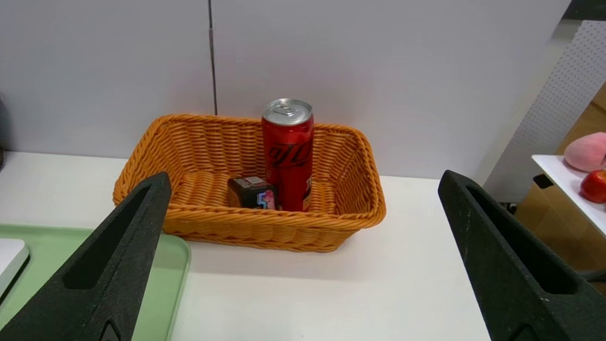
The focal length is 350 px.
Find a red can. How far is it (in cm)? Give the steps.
Location: (288, 117)
Edge pixels: (264, 155), (312, 155)
Apparent size = 312 - 264 = 48 px
Real size ≈ 5.3 cm
Distance = focal length × real size / apparent size = 350 × 5.3 / 48 = 38.6 cm
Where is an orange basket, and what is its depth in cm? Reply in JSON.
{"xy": [197, 147], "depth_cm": 51.2}
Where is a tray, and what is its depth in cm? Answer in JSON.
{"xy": [52, 242], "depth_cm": 42.4}
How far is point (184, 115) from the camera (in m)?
0.50
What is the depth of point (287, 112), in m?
0.37
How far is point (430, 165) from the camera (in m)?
0.55
